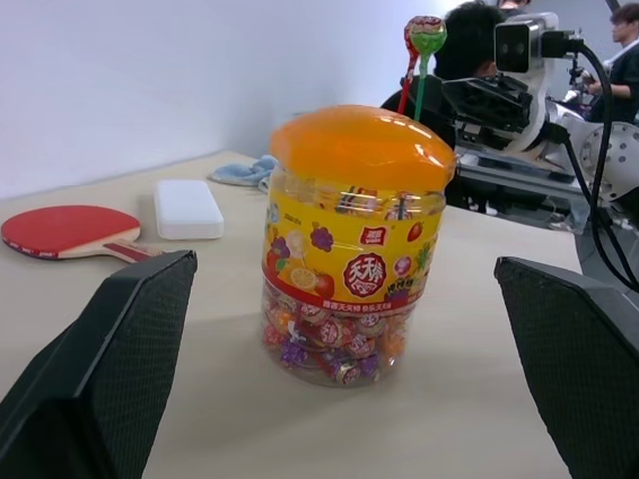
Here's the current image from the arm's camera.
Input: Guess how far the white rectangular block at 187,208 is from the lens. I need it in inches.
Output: Around 22.8in
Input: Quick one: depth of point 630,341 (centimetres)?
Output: Around 6.4cm
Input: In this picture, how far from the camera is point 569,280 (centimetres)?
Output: Around 8.0cm
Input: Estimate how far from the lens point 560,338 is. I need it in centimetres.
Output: Around 7.8cm
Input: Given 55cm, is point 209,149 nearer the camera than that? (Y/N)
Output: N
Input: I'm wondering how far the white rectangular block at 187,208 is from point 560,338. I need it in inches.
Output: Around 21.5in
